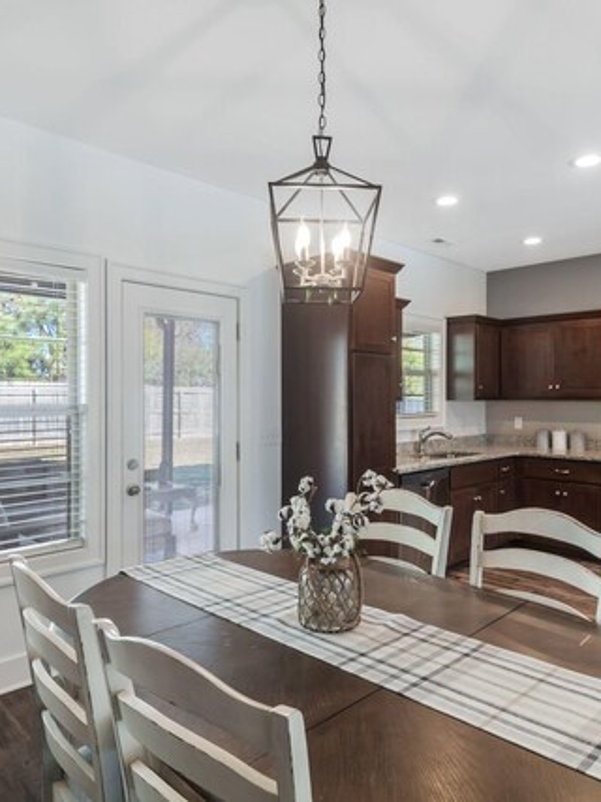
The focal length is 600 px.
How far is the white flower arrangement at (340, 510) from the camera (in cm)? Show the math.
Edges: (369, 470), (305, 561)
Actual size ~ 29.9 cm
Size in the image = sqrt((369 - 305)**2 + (561 - 470)**2) = 111 px
Depth = focal length * actual size / size in the image = 600 * 29.9 / 111 = 161.6 cm
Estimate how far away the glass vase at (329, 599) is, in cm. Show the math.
Edges: (338, 560), (337, 633)
Actual size ~ 20.0 cm
Size in the image = sqrt((338 - 337)**2 + (633 - 560)**2) = 73 px
Depth = focal length * actual size / size in the image = 600 * 20.0 / 73 = 164.4 cm
